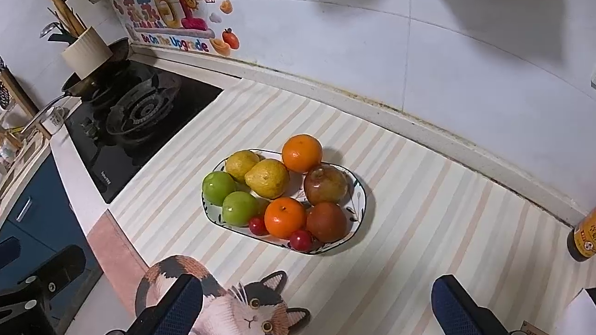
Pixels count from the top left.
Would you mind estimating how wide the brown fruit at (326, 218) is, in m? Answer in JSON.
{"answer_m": 0.057}
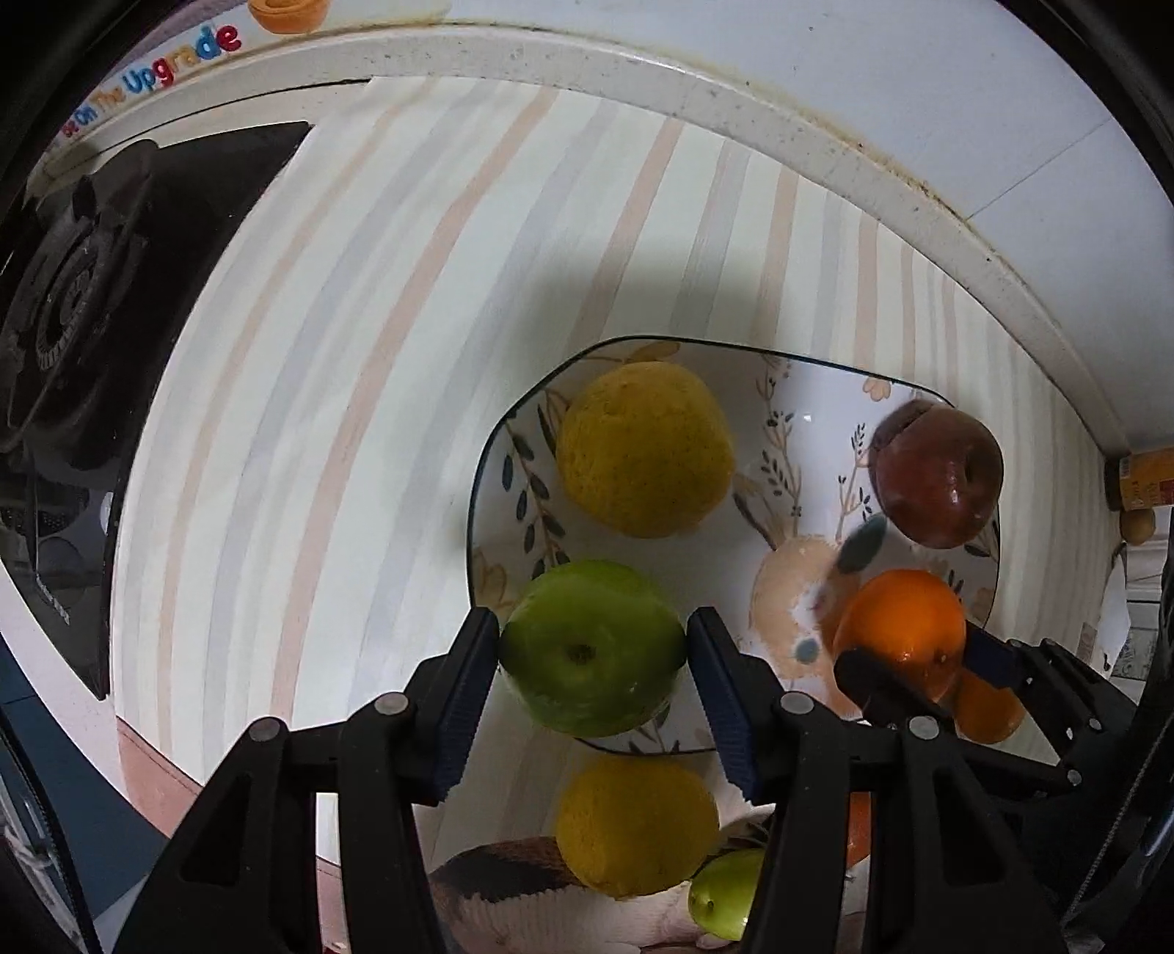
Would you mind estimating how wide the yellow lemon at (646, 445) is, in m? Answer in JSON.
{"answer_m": 0.053}
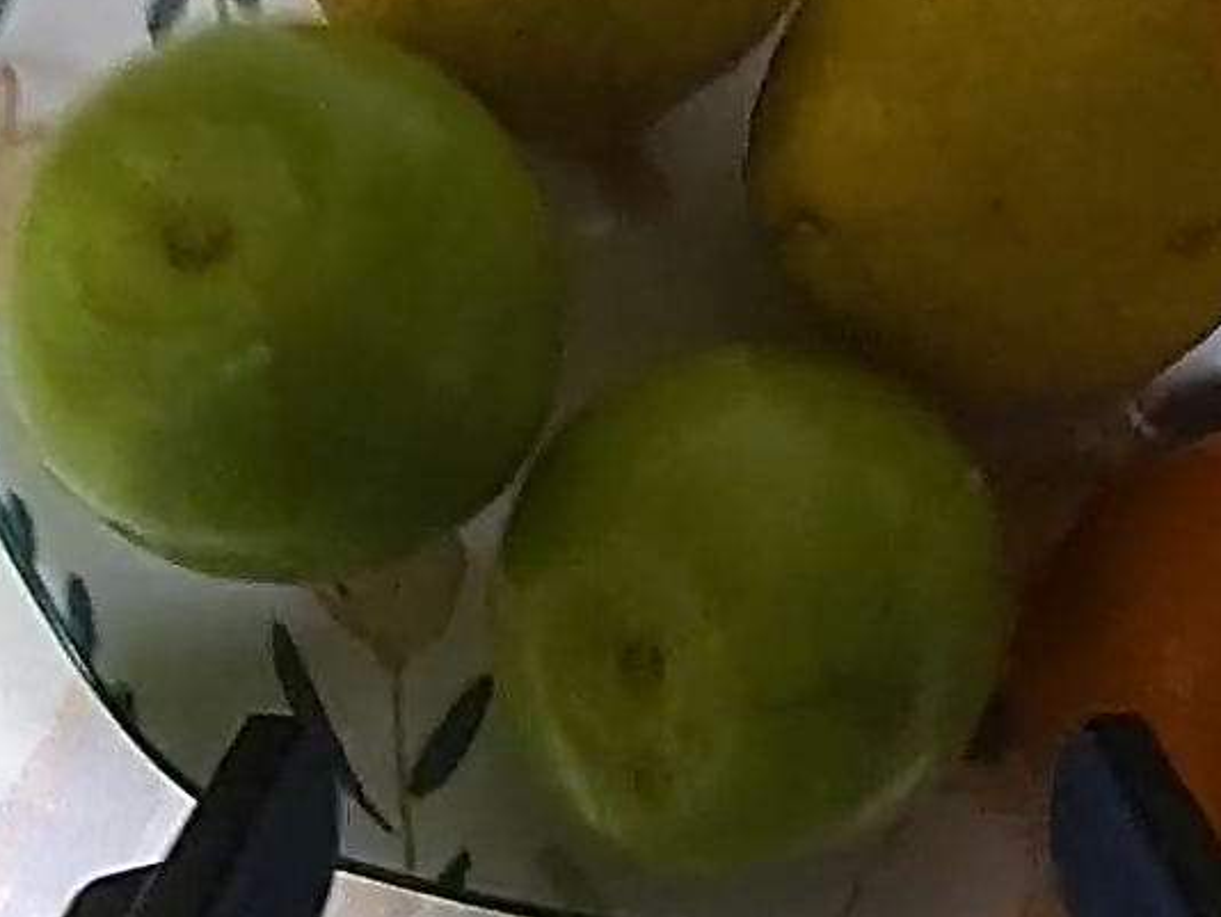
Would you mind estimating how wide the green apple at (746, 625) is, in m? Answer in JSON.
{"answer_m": 0.052}
